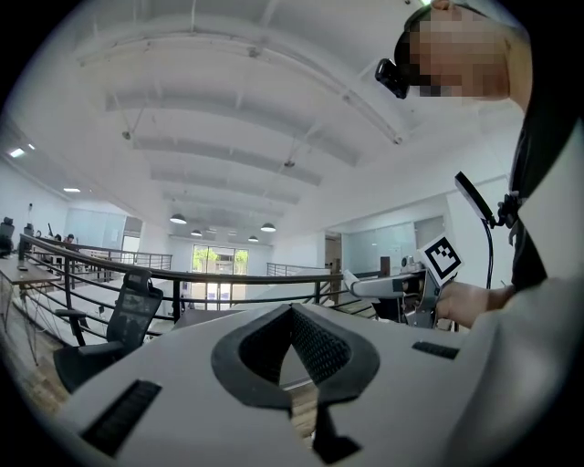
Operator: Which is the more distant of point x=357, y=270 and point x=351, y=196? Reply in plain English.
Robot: Measured from the camera, the farther of point x=357, y=270 and point x=351, y=196 is point x=357, y=270.
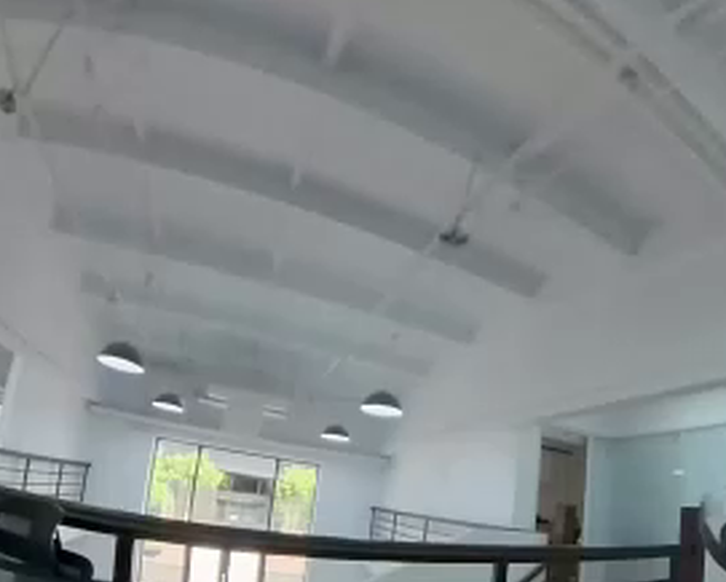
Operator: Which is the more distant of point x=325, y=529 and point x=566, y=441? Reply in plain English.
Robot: Measured from the camera, the farther of point x=325, y=529 and point x=566, y=441 is point x=325, y=529.
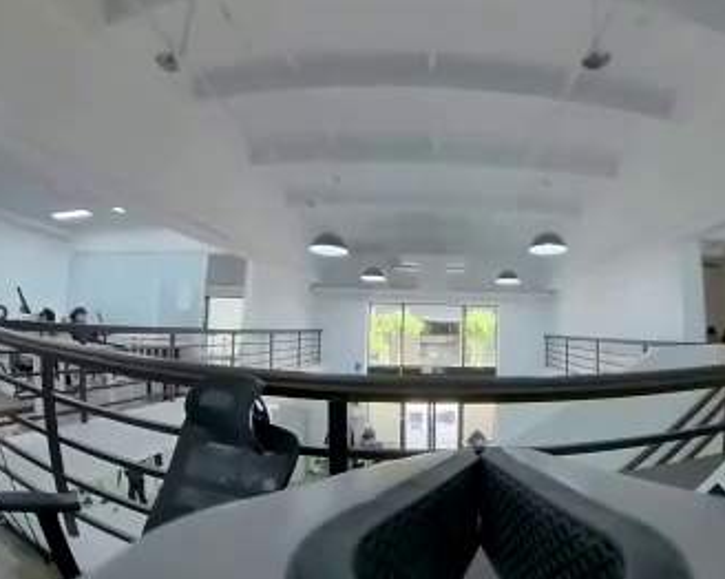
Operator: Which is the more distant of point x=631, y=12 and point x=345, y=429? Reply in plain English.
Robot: Measured from the camera, the farther of point x=631, y=12 and point x=345, y=429 is point x=631, y=12.
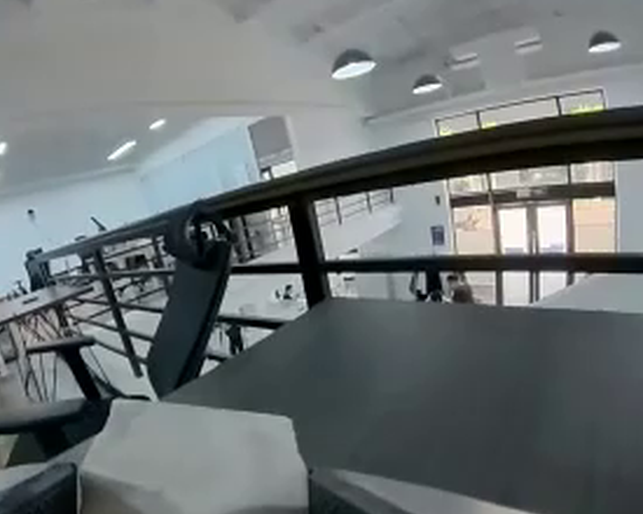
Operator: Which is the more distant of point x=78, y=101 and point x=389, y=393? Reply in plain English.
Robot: Measured from the camera, the farther of point x=78, y=101 and point x=389, y=393 is point x=78, y=101.
